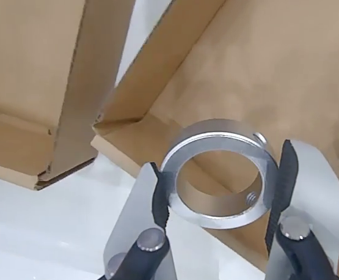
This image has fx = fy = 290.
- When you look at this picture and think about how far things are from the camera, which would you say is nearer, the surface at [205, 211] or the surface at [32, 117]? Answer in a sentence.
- The nearer to the camera, of the surface at [205, 211] and the surface at [32, 117], is the surface at [205, 211].
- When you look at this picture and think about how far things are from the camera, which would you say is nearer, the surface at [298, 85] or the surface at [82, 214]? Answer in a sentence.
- The nearer to the camera, of the surface at [298, 85] and the surface at [82, 214], is the surface at [298, 85].
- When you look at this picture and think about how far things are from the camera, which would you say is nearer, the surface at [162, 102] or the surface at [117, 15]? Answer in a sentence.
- The nearer to the camera, of the surface at [162, 102] and the surface at [117, 15], is the surface at [117, 15].
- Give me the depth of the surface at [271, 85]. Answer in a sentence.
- By my estimate, the surface at [271, 85] is 19.4 cm from the camera.
